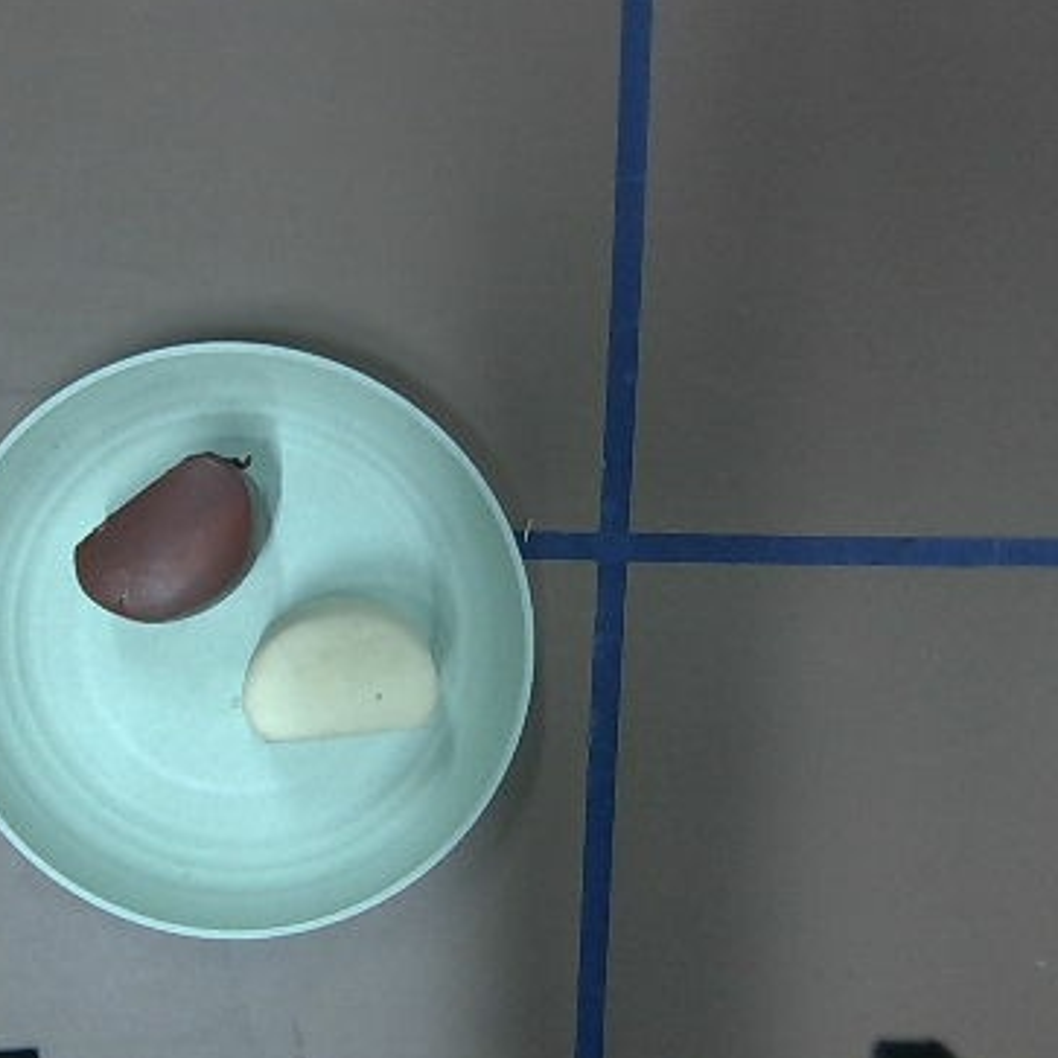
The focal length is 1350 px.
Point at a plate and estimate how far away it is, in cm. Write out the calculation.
Position in the image: (97, 735)
Edges: (231, 342), (231, 937)
Span in the image = 937 − 342 = 595 px
Actual span ≈ 20.0 cm
Distance from the camera = focal length × actual span / span in the image = 1350 × 20.0 / 595 = 45.4 cm
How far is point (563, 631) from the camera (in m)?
0.469
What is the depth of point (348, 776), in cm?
47.3
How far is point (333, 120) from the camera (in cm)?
44.4
